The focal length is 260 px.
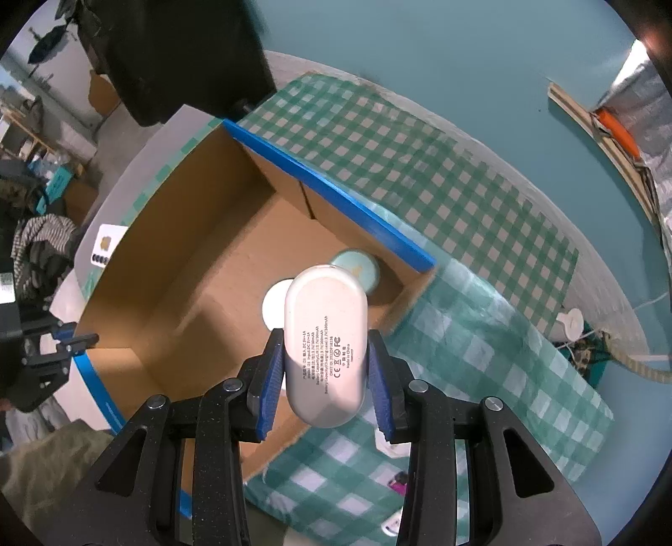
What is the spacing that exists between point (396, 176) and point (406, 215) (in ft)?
0.38

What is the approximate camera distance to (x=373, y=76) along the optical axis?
2.124 ft

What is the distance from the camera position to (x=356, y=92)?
71.4 cm

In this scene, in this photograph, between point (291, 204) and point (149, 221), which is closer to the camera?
point (149, 221)

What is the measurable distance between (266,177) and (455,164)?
0.59m

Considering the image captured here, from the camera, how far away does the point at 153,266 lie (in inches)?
9.67

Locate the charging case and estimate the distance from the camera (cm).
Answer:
(325,340), 10.5 cm

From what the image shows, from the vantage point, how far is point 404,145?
2.167 feet

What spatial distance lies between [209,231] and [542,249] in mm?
819

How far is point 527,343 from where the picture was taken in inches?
9.06

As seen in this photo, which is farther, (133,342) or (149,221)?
(133,342)

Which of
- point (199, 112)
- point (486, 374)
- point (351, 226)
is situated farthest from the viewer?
point (199, 112)

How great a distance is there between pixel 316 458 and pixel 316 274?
0.794 ft

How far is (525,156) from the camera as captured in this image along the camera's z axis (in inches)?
19.53

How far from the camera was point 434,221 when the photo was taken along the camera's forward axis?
61.4 centimetres

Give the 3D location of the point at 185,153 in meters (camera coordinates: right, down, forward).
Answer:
(-0.223, -0.187, 0.337)

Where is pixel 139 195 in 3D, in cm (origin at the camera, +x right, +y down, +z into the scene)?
(-30.4, -12.4, 33.1)

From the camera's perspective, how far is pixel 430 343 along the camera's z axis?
0.813 ft
